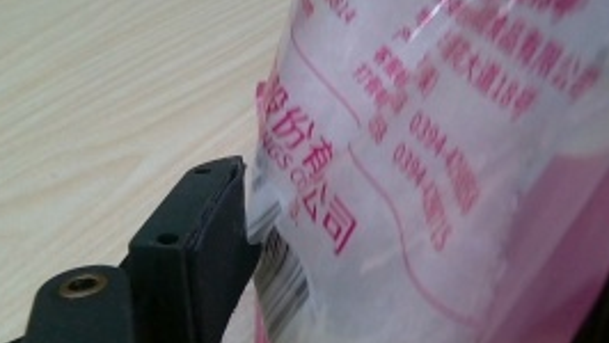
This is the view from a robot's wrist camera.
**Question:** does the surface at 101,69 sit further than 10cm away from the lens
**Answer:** Yes.

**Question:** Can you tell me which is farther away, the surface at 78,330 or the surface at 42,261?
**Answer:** The surface at 42,261.

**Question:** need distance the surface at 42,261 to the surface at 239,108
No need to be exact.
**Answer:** 11cm.

